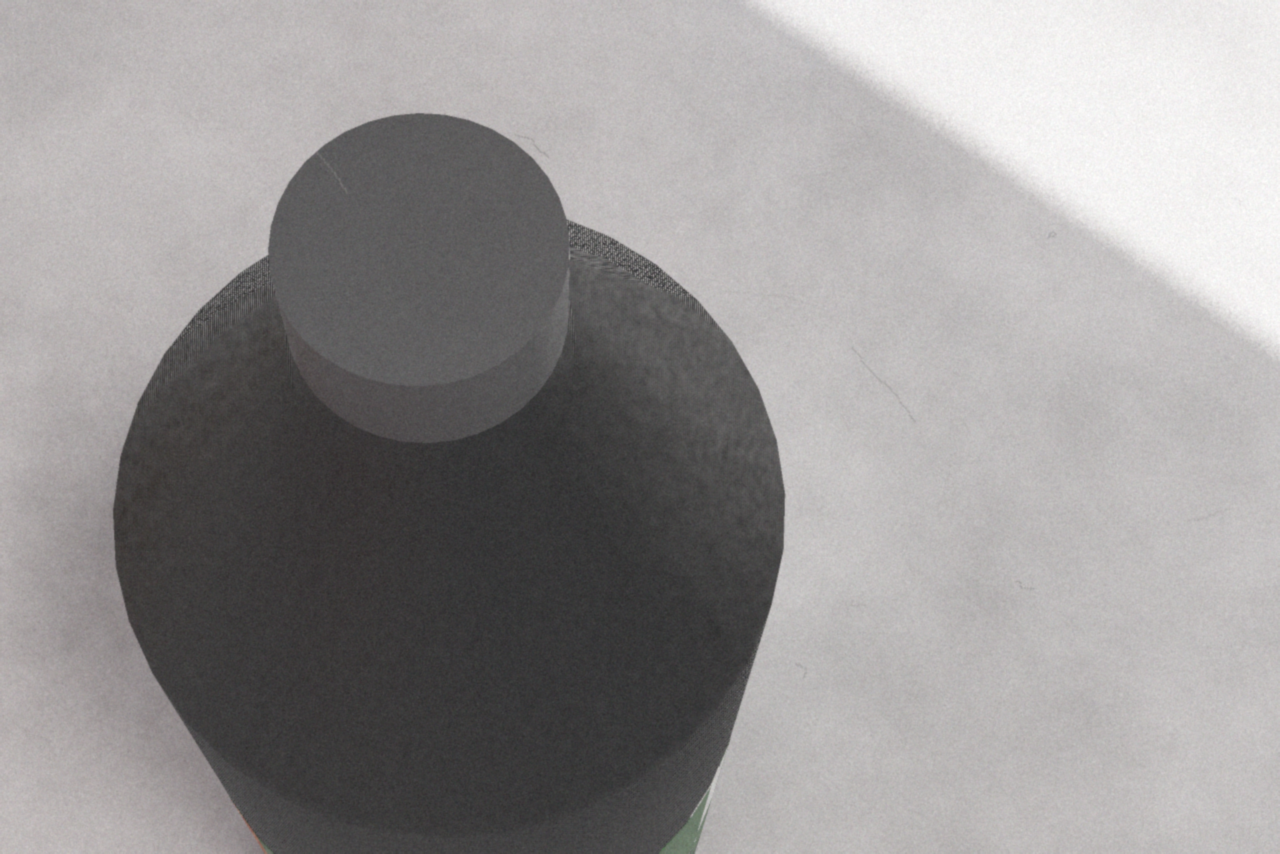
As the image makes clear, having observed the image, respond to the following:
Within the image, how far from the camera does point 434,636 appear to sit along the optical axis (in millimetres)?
266

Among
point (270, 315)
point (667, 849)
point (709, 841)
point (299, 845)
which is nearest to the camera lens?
point (270, 315)

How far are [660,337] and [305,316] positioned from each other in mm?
65

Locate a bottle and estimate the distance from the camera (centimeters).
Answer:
[451, 518], 25.4 centimeters

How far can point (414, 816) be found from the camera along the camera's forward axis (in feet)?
0.94

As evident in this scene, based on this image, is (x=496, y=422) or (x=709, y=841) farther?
(x=709, y=841)

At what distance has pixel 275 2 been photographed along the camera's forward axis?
0.60 meters

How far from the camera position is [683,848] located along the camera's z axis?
1.305 ft

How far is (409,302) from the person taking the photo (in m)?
0.23

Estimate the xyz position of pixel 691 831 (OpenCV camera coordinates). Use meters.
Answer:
(0.009, 0.068, 0.391)

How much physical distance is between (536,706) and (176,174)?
0.33 metres

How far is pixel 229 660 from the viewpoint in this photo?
0.28m

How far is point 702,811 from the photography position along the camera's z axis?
38.8 cm

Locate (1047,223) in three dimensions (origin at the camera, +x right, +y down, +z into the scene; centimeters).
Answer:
(10.2, -5.1, 58.2)

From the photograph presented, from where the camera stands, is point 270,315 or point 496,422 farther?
point 270,315

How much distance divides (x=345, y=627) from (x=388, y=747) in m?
0.02

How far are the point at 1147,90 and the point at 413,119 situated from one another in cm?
39.5

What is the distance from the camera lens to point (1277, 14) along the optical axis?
0.61 metres
